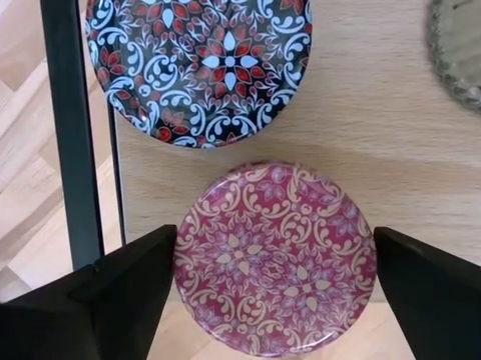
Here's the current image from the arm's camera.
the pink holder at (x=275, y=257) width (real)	0.055 m
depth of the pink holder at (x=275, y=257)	0.092 m
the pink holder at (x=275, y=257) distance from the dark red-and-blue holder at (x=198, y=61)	0.057 m
